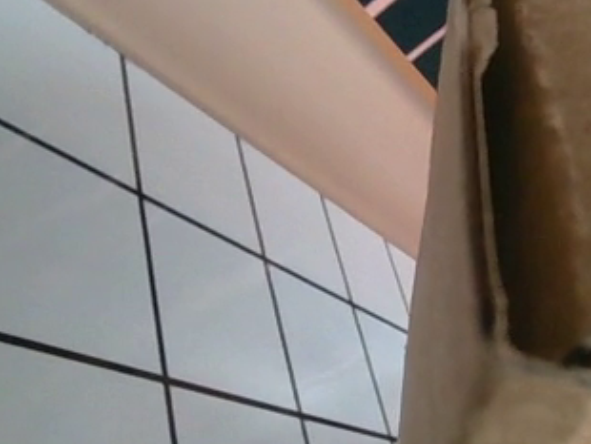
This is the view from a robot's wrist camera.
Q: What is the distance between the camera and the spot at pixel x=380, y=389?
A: The spot at pixel x=380, y=389 sits about 19.7 in away.
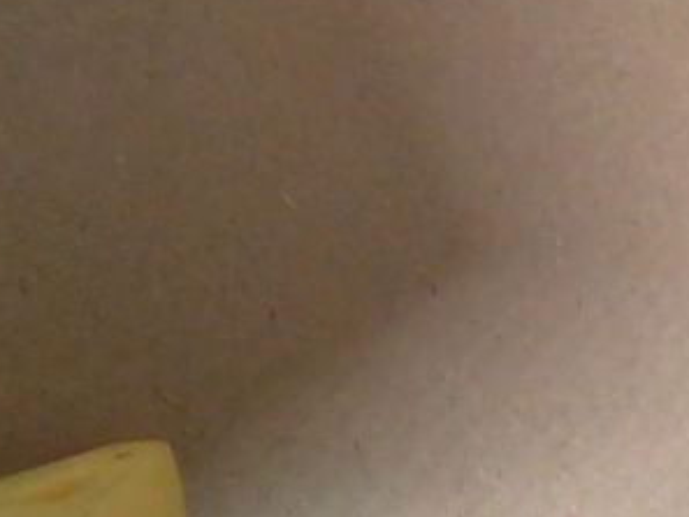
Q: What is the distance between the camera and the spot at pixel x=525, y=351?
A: The spot at pixel x=525, y=351 sits about 4.9 in away.
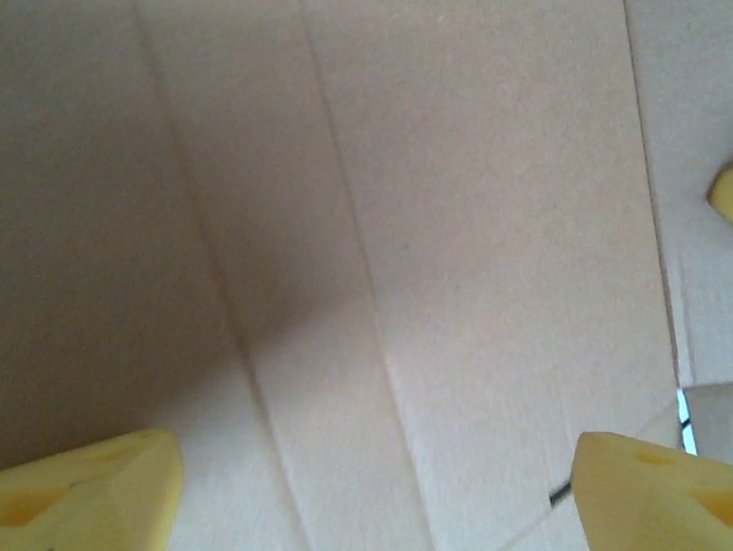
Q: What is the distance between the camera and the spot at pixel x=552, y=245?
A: The spot at pixel x=552, y=245 sits about 7.1 in away.
